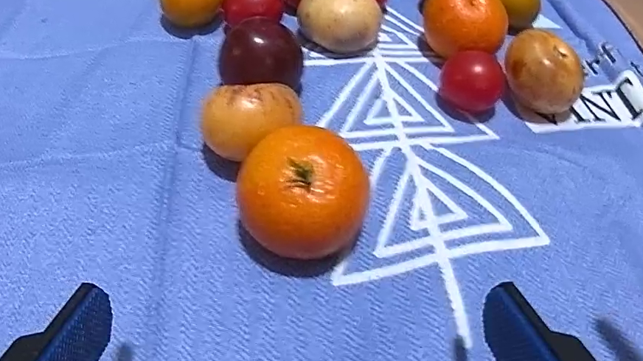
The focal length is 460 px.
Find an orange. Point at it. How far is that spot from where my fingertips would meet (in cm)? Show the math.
Where the fingertips would meet: at (295, 280), depth: about 13.1 cm
Orange: at (301, 183), depth: about 13.8 cm
Forward = object depth - fingertip depth = 13.8 - 13.1 = 0.7 cm
Right of the fingertips: about 0.2 cm
Down from the fingertips: about -2.8 cm
Total distance = sqrt(forward^2 + right^2 + down^2) = sqrt(0.7^2 + 0.2^2 + (-2.8)^2) = 2.9 cm
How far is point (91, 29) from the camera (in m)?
0.252
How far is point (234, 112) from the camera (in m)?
0.165
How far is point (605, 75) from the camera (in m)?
0.235
